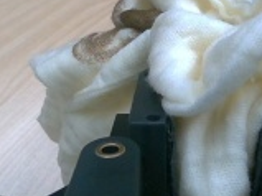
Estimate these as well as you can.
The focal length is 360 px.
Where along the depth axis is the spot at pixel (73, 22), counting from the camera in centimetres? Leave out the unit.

37.3

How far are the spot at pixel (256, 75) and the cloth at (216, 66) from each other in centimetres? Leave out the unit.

1.0

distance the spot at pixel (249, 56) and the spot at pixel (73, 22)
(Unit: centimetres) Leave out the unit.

31.3

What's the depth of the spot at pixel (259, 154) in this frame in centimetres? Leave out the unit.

8.3

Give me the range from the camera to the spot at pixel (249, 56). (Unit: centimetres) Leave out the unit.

7.8

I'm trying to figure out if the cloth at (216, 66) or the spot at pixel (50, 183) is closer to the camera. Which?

cloth at (216, 66)

